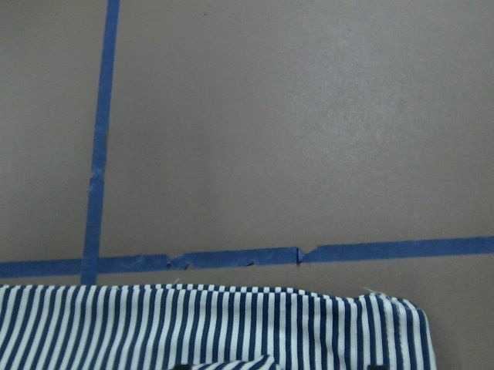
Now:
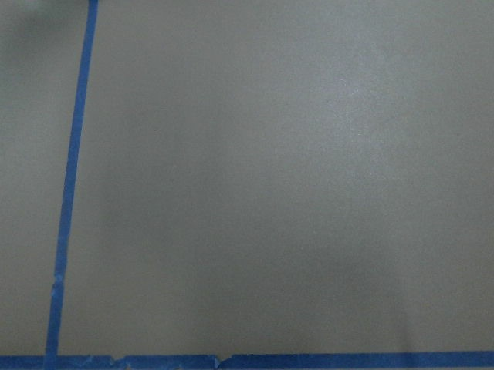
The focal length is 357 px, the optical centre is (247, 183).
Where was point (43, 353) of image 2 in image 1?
[81, 256]
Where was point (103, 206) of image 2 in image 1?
[147, 94]
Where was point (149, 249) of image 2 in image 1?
[206, 137]
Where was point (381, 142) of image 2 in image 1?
[469, 18]
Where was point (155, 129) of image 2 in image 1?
[205, 12]
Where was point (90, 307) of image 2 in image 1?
[138, 202]
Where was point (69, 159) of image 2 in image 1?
[104, 47]
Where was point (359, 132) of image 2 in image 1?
[442, 9]
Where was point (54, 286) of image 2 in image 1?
[92, 181]
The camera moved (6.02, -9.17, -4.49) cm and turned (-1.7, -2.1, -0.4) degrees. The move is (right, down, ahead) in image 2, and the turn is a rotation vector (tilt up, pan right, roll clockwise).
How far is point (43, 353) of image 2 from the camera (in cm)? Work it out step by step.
In image 1: (81, 256)
Lens distortion: small
Corrected for the turn = (81, 256) rotated by (1.7, 2.1, 0.4) degrees = (97, 243)
Disparity in y = 243 - 353 = -110 px
Pixels from centre = 243 - 183 = 60 px
Depth = (focal length * move down - pixels from centre * move ahead) / disparity = (357 * (-9.17) - 60 * (-4.49)) / (-110) = (-3273.69 - (-269.4)) / (-110) = -3004.29 / (-110) = 27.3 cm
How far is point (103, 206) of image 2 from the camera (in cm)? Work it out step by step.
In image 1: (147, 94)
Lens distortion: small
Corrected for the turn = (147, 94) rotated by (1.7, 2.1, 0.4) degrees = (161, 83)
Disparity in y = 83 - 206 = -123 px
Pixels from centre = 83 - 183 = -100 px
Depth = (focal length * move down - pixels from centre * move ahead) / disparity = (357 * (-9.17) - (-100) * (-4.49)) / (-123) = (-3273.69 - 449) / (-123) = -3722.69 / (-123) = 30.3 cm
